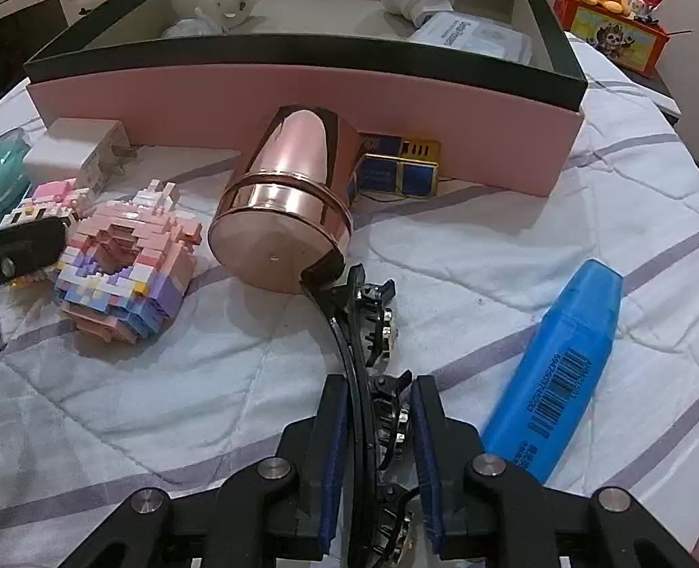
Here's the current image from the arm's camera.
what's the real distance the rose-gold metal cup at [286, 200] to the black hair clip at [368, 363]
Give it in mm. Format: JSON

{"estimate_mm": 53}

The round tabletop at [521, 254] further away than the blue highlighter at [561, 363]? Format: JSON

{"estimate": true}

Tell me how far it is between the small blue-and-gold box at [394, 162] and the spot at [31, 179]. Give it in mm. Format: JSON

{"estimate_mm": 191}

